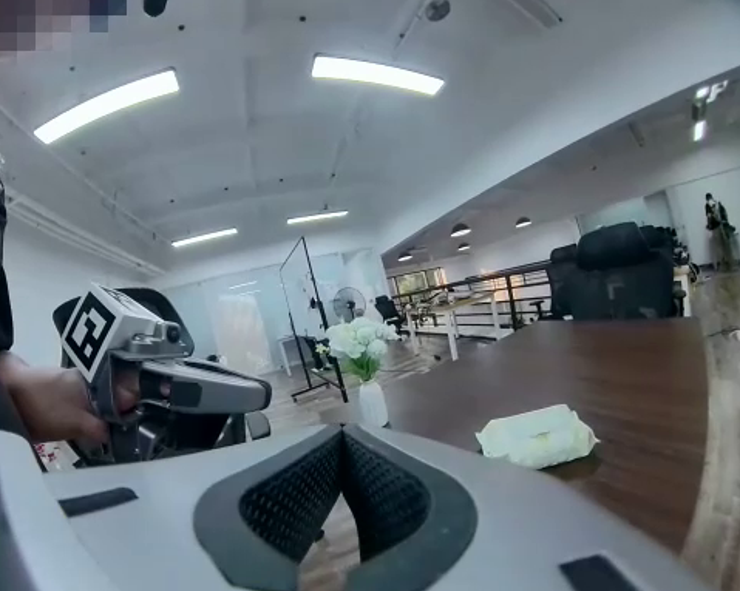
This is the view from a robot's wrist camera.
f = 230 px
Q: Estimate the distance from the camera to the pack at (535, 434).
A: 1.0 feet
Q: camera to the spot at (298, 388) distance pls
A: 10.8 feet
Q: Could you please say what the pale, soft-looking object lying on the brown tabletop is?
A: It looks like a pale plastic packet, possibly of wipes or tissues.
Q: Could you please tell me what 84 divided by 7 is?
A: It is 12.
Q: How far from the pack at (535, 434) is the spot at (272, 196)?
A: 17.8 feet
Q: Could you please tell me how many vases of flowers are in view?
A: There is one vase of flowers in view.
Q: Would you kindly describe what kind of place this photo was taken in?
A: It appears to be an indoor office space with desks and chairs.
